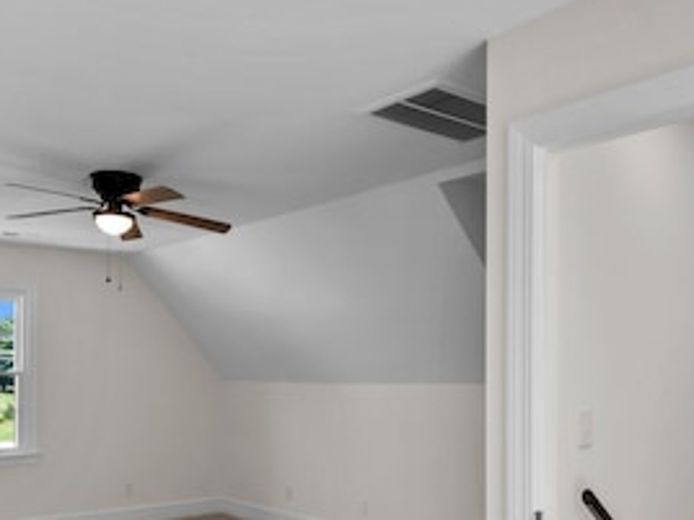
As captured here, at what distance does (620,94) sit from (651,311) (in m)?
0.99

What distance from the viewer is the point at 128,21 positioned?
8.46 ft

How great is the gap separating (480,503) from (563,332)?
125 inches

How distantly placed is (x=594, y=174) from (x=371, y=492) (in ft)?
13.4

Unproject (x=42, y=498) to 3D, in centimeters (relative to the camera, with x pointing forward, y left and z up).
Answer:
(647, 266, -208)

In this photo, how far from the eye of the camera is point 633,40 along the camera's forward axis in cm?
247

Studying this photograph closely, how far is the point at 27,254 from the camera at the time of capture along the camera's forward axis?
662 centimetres

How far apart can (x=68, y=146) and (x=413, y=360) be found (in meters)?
3.03

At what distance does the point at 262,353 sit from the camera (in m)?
7.04

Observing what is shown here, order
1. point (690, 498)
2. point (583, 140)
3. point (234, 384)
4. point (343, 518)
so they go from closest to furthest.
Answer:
point (583, 140) → point (690, 498) → point (343, 518) → point (234, 384)

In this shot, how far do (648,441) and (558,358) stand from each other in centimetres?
69

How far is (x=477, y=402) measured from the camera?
18.3 feet

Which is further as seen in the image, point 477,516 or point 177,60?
point 477,516

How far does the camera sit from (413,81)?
3214mm

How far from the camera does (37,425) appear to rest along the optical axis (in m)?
6.51

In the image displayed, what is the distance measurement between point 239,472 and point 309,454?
104cm

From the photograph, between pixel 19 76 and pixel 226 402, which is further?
pixel 226 402

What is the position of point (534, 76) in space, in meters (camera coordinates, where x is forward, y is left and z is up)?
(2.70, -0.58, 0.56)

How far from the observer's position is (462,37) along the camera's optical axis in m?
2.84

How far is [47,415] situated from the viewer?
21.7 ft

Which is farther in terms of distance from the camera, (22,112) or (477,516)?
(477,516)

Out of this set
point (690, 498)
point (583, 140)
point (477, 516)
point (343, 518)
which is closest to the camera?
point (583, 140)

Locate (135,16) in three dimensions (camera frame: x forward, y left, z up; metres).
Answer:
(2.55, 0.67, 0.75)
